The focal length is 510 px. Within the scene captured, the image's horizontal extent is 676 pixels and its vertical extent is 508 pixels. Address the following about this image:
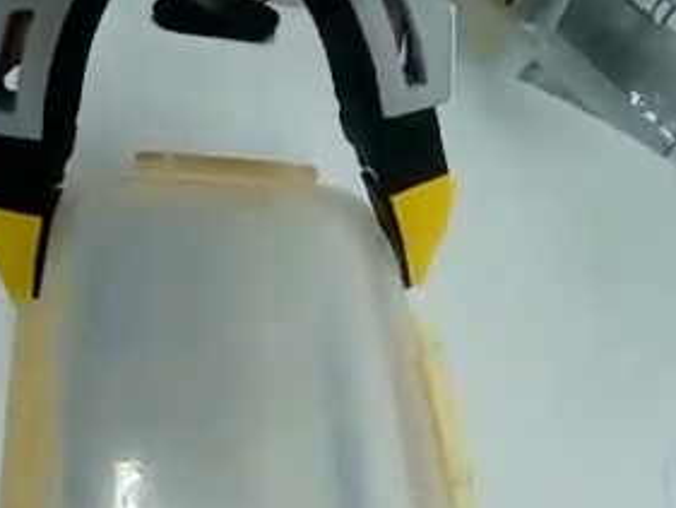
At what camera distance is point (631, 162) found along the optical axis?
57.1cm

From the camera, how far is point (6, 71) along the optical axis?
10.2 centimetres

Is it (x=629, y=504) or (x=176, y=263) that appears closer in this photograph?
(x=176, y=263)

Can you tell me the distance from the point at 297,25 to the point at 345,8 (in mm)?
365

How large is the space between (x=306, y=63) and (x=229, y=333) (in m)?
0.28

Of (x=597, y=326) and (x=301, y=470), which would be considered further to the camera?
(x=597, y=326)

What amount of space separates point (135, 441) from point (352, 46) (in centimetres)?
13.8

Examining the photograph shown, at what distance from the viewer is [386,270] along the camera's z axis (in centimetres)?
22.1

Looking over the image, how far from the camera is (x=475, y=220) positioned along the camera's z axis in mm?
332

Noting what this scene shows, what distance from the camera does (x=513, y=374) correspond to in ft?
0.85

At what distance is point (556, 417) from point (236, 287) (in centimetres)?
18.7

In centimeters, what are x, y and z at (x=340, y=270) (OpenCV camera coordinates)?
(0.1, 0.7, 21.5)

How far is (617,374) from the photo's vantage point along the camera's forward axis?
29.8 centimetres

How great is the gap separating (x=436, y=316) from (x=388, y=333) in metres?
0.06

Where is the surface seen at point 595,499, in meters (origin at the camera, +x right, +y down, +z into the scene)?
(0.148, 0.122, 0.229)

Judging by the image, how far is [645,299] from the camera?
0.37 meters

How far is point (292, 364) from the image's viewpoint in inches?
7.35

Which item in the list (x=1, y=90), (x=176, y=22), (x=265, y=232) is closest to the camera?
(x=1, y=90)

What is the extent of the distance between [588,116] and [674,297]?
11.59 inches

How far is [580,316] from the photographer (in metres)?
0.32

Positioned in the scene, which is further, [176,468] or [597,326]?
[597,326]

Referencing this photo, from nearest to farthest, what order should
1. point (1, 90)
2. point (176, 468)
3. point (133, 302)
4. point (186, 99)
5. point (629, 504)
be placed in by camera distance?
point (1, 90)
point (176, 468)
point (133, 302)
point (629, 504)
point (186, 99)

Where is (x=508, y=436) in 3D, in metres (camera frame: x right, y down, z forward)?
(0.088, 0.086, 0.232)
